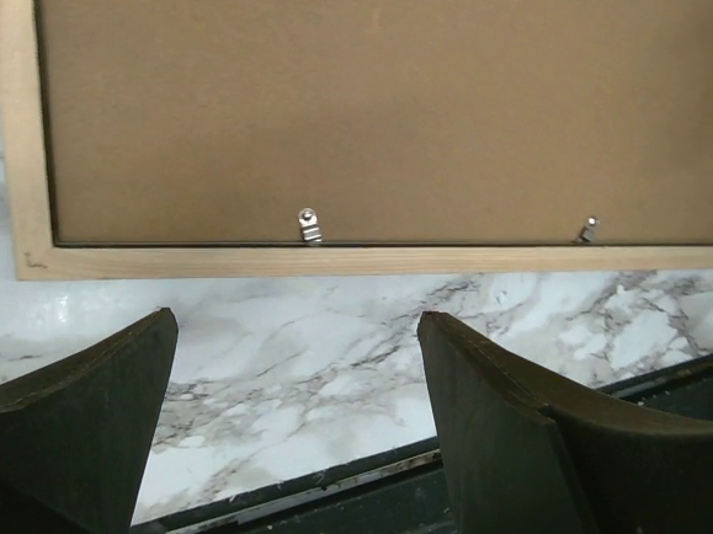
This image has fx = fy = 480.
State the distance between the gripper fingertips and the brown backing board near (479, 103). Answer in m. 0.175 m
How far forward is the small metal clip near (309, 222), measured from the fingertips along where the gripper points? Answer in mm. 90 mm
